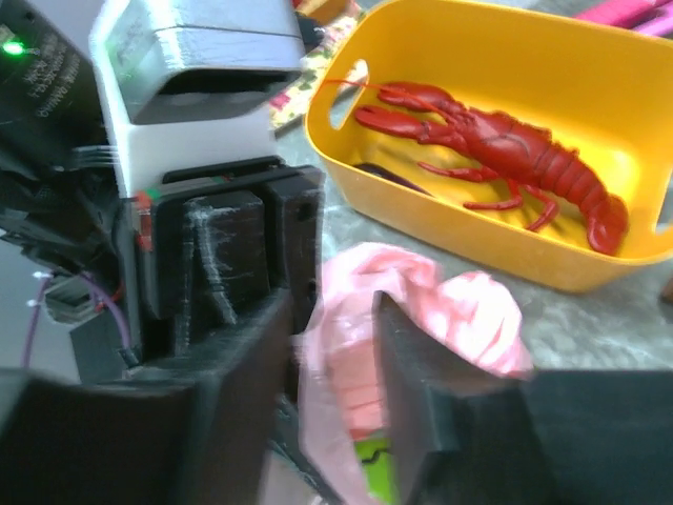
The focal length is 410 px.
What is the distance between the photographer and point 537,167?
0.36 meters

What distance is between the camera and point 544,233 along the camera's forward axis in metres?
0.41

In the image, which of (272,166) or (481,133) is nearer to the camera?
(272,166)

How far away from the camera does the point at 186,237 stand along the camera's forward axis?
134 millimetres

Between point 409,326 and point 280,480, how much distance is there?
315 mm

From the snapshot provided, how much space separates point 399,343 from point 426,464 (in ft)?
0.12

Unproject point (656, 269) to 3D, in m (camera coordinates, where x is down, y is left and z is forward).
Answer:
(0.018, -0.289, 0.378)

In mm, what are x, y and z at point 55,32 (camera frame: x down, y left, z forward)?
(-84, 111, 157)

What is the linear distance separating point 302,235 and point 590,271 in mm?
255

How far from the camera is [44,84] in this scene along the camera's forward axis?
15.1 cm

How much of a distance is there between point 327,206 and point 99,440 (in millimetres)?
423

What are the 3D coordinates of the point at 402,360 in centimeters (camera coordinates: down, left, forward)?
(2.3, -1.2, 8.6)

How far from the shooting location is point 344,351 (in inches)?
6.37

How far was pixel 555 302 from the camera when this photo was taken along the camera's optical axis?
0.38 meters

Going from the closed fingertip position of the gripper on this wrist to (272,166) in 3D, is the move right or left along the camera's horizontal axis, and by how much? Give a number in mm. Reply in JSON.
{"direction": "left", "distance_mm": 22}

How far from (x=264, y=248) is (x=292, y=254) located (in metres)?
0.01

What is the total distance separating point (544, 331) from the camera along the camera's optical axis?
1.227 ft

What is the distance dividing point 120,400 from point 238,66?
8.7 centimetres

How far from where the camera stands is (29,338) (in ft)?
1.48

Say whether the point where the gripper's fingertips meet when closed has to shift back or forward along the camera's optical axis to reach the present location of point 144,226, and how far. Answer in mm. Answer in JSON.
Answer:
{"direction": "back", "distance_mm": 19}

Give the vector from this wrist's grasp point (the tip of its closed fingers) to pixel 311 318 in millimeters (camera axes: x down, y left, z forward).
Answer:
(8, 7, 12)

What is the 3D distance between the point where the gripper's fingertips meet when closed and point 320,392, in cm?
3.6

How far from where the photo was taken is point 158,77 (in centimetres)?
10.4

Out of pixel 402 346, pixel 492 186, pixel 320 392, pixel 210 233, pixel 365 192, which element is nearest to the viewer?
pixel 402 346

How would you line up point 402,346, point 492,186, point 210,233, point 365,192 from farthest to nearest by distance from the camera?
point 492,186, point 365,192, point 210,233, point 402,346

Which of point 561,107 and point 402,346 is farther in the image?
point 561,107

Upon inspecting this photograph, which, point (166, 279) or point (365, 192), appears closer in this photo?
point (166, 279)
